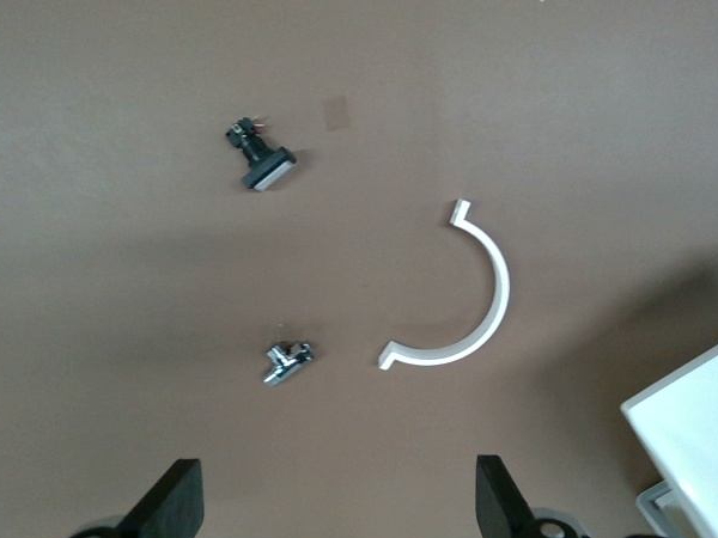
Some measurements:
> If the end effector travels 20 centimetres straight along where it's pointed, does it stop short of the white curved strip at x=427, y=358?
Yes
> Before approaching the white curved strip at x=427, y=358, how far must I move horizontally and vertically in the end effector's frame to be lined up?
The gripper should go 0.071 metres right and 0.038 metres down.
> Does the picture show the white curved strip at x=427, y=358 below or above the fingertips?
The white curved strip at x=427, y=358 appears above the fingertips in the picture.
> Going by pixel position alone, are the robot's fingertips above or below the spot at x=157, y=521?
The robot's fingertips appear above the spot at x=157, y=521 in the camera image.
